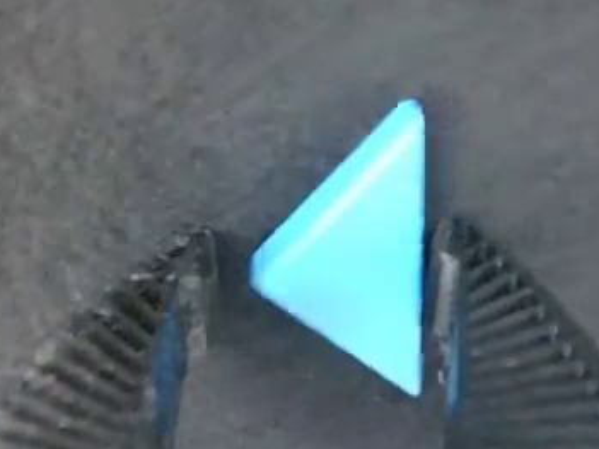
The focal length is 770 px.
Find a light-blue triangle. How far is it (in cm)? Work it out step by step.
Location: (357, 253)
Edge pixels: (258, 247), (424, 247)
Size in the image = 424 - 258 = 166 px
Physical size ≈ 2.5 cm
Depth = focal length × physical size / size in the image = 770 × 2.5 / 166 = 11.6 cm
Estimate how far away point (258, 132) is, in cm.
11.1
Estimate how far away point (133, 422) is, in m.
0.087
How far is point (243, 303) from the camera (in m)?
0.123
